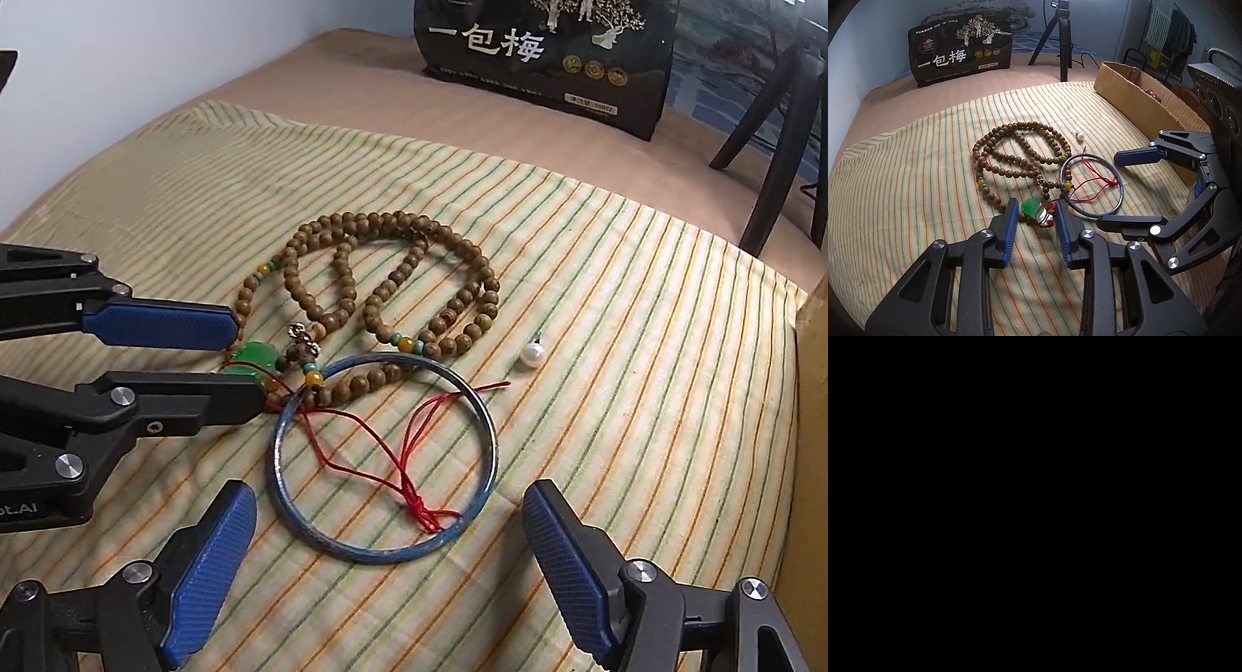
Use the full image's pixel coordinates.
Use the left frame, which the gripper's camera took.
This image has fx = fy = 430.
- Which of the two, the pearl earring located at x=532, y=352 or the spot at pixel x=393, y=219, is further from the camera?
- The spot at pixel x=393, y=219.
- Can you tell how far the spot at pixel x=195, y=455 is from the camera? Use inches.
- Around 5.2 inches.
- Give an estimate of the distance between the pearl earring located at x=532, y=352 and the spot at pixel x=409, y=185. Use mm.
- Around 127 millimeters.
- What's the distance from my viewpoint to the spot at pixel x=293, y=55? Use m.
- Around 0.455 meters.
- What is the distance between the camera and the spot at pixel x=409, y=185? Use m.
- Around 0.228 meters.
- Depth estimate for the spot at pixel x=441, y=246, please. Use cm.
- Around 19.5 centimeters.
